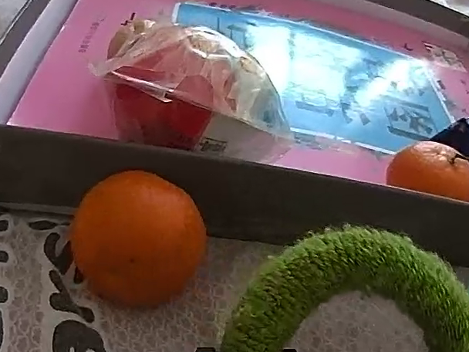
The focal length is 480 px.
Want the larger orange located at (138,236) closer to the image centre? Push it from which side, left or right?
Answer: Left.
To make the centring error on the larger orange located at (138,236) worse, should the camera be rotated right or left?
Answer: Right.
